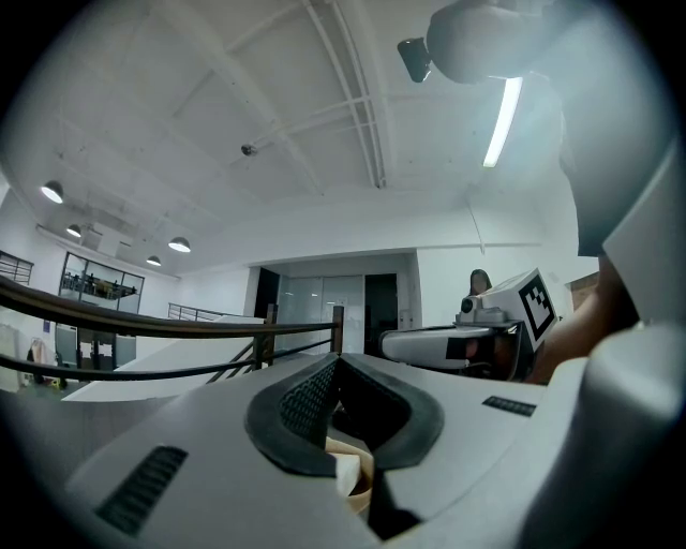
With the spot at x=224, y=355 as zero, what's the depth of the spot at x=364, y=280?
Roughly 260 centimeters

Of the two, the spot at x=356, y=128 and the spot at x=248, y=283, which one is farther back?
The spot at x=248, y=283

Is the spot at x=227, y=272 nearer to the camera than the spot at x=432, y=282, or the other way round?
The spot at x=432, y=282

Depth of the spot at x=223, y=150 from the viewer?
Roughly 203 centimeters

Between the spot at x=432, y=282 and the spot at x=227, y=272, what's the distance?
Roughly 481 centimeters

